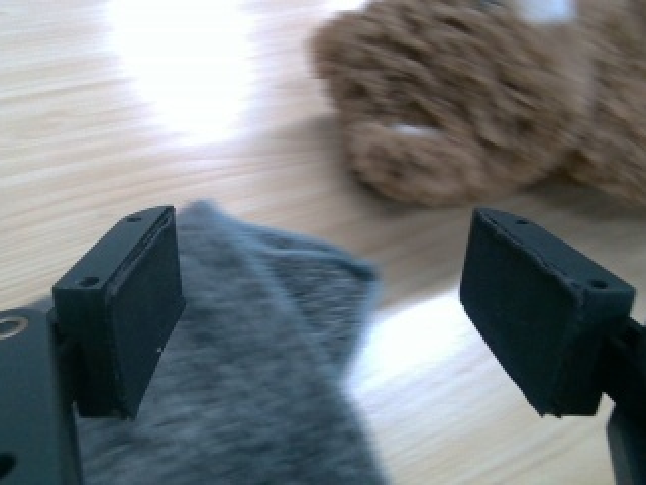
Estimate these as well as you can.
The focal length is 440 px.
the towel @ (271, 342) distance to camera: 18.2 cm
the spot at (451, 201) z distance from camera: 24.9 cm
the spot at (370, 67) z distance from camera: 23.7 cm
camera-to-spot at (271, 320) distance: 18.6 cm
